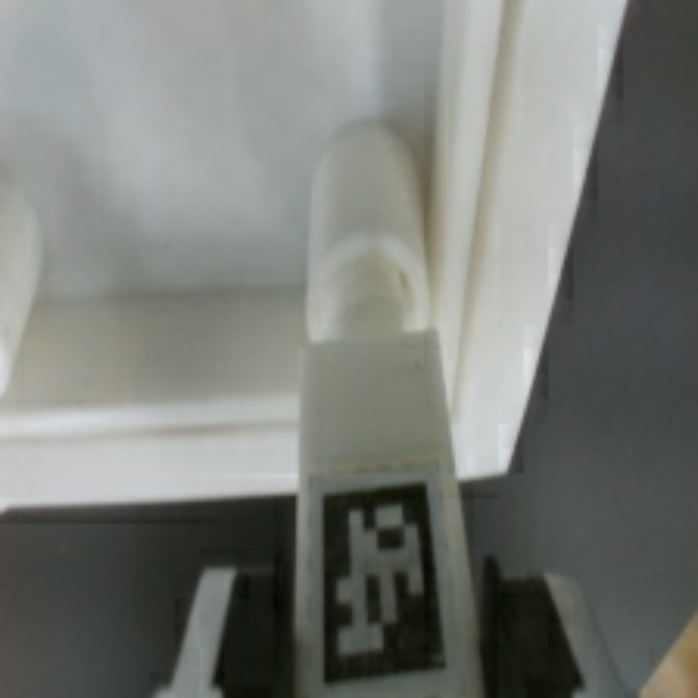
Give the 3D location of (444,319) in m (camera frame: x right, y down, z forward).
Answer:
(0.025, -0.004, 0.137)

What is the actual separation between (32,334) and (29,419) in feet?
0.052

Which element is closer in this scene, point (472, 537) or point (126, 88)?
point (126, 88)

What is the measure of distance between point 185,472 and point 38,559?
132mm

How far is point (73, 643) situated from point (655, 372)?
307 millimetres

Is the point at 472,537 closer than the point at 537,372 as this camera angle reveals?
No

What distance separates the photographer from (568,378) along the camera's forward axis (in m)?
0.194

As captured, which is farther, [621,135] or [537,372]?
[537,372]

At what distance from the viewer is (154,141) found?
0.139m

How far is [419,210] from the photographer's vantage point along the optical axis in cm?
13.7

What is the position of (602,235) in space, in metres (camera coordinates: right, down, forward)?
(0.082, -0.020, 0.162)

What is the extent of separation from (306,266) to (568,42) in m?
0.085

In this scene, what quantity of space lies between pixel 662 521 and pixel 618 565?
0.093 ft

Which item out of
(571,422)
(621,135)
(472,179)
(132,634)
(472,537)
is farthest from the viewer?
(132,634)

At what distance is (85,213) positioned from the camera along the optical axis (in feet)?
0.484

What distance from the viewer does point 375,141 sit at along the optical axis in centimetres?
13.7

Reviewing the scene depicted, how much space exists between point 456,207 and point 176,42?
0.075 meters

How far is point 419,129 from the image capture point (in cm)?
14.0

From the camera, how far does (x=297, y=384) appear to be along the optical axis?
0.150 meters

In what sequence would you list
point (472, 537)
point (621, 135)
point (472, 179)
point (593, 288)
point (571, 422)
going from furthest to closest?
point (472, 537), point (571, 422), point (593, 288), point (621, 135), point (472, 179)

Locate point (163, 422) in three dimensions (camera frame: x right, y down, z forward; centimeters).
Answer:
(-5.8, 1.4, 15.0)

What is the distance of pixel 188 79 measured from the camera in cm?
13.1

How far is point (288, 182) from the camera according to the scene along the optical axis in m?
0.146
